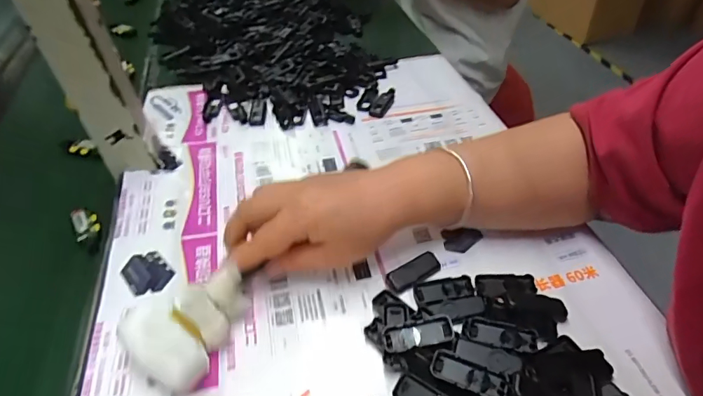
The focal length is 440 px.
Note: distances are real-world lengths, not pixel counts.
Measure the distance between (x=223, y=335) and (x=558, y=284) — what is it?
0.829 feet

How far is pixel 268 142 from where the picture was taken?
1.577 feet

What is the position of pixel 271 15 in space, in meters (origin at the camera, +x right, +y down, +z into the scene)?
(-0.124, -0.287, 0.697)

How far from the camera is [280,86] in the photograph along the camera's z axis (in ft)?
1.80

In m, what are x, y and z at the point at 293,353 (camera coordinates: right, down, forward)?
(-0.039, 0.106, 0.310)

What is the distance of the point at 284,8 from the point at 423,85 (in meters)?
0.30

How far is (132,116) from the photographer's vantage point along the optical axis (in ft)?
1.30

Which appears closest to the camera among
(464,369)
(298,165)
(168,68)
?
(464,369)

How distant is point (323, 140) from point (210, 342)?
24.1cm

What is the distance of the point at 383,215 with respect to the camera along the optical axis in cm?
32.4

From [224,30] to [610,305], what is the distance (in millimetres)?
612

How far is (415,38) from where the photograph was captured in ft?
2.37

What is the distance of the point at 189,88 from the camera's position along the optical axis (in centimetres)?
57.2

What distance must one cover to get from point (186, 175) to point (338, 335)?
8.93 inches

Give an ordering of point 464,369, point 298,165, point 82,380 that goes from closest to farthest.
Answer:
point 464,369, point 82,380, point 298,165

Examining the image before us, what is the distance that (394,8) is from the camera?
29.38 inches

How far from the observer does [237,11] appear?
71.9 cm

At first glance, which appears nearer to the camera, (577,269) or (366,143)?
(577,269)

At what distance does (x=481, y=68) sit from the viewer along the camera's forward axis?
2.972 ft

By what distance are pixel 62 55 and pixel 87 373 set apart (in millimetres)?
231

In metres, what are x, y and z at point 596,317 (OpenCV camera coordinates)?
(0.196, 0.095, 0.341)

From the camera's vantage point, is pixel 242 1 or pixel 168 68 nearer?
pixel 168 68

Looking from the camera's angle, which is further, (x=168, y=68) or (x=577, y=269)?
(x=168, y=68)
